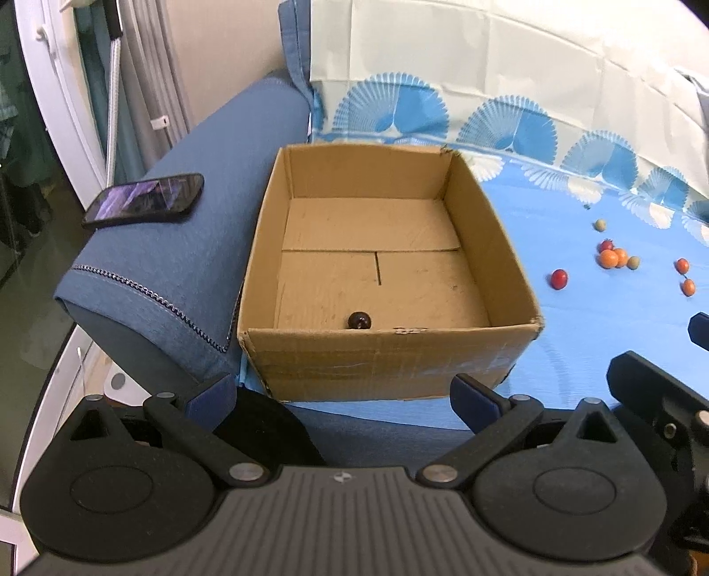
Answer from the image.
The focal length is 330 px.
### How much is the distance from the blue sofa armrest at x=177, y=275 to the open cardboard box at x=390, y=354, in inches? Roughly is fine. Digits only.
9

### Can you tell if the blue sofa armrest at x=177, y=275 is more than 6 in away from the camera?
Yes.

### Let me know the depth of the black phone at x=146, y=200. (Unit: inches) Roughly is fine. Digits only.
13

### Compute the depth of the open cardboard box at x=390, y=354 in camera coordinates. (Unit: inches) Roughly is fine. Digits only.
11

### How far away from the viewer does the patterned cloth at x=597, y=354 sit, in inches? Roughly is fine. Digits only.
15

